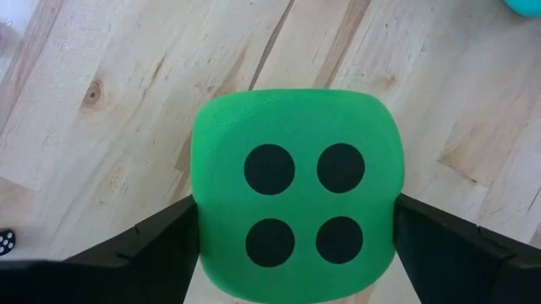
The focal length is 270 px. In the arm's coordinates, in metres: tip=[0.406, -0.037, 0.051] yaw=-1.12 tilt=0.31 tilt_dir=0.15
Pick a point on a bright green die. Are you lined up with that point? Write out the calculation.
Bright green die: at (295, 210)
Going straight down, the gripper lands at: (298, 201)
Gap right in the image ≈ -0.004 m
Gap up in the image ≈ 0.001 m
Image right, in the arm's axes = (cos(yaw), sin(yaw)) = (cos(-1.12), sin(-1.12)) = (0.436, -0.900)
Image up, in the arm's axes = (-sin(yaw), cos(yaw)) = (0.900, 0.436)
Move = gap right × image right + gap up × image up = -0.004 × (0.436, -0.900) + 0.001 × (0.900, 0.436) = (-0.001, 0.004) m
Goal = tip + move = (0.406, -0.037) + (-0.001, 0.004) = (0.405, -0.033) m
Distance to move = √((-0.001)² + 0.004²) = 0.004 m
Lined up (within 0.02 m)? 0.004 < 0.02, so yes
